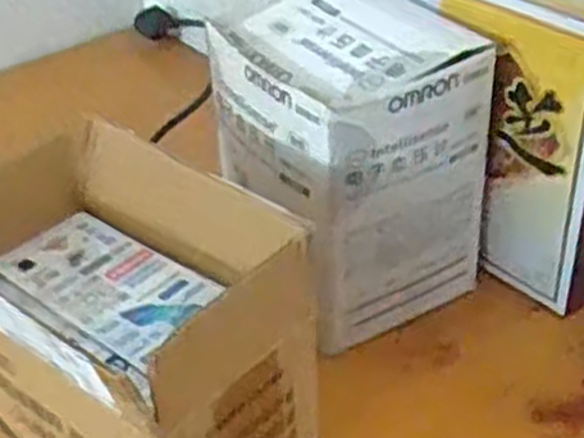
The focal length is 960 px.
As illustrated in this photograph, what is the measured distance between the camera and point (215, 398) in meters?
0.409

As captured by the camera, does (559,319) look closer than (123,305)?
No

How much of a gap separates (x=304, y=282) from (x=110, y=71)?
23.25 inches

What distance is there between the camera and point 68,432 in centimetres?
45.6

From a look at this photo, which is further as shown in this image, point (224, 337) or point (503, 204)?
point (503, 204)

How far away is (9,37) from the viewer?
0.994m

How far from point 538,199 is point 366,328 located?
12.8 centimetres

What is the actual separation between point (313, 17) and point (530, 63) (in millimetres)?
132

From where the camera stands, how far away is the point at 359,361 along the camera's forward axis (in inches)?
22.76

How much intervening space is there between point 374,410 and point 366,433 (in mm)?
19

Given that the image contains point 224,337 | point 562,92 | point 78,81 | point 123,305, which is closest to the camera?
point 224,337

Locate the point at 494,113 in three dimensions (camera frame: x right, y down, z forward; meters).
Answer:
(0.118, -0.061, 0.567)

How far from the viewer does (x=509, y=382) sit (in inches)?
22.52

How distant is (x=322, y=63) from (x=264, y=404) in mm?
206

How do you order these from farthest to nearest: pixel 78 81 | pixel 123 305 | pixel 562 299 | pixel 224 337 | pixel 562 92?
pixel 78 81, pixel 562 299, pixel 562 92, pixel 123 305, pixel 224 337

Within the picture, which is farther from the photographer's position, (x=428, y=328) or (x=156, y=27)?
(x=156, y=27)

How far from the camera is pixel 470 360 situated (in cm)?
58.6

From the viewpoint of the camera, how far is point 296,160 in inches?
20.92

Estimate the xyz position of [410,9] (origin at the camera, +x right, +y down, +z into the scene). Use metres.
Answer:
(0.069, -0.123, 0.571)

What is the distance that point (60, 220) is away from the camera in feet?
1.727

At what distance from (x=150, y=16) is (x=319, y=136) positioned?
511mm

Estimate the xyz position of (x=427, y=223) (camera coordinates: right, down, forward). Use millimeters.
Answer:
(80, 3, 574)

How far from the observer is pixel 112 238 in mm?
518
